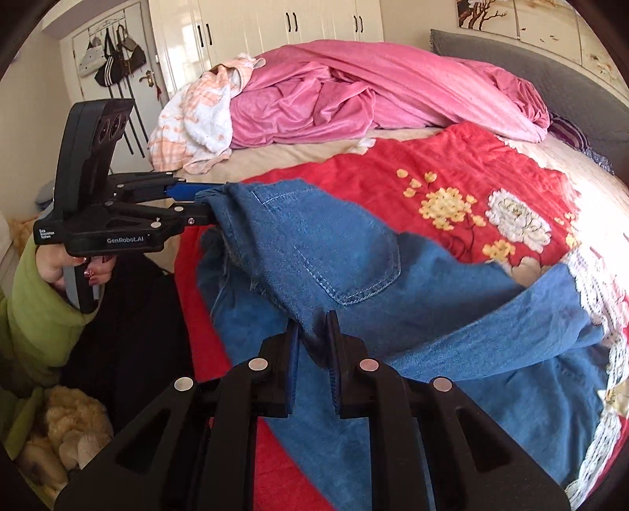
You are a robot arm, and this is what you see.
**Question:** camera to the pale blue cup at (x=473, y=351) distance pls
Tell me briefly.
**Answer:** I can't find the pale blue cup in this picture.

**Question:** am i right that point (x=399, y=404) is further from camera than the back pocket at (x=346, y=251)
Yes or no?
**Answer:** No

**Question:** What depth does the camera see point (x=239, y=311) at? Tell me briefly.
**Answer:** Its depth is about 7.2 in.

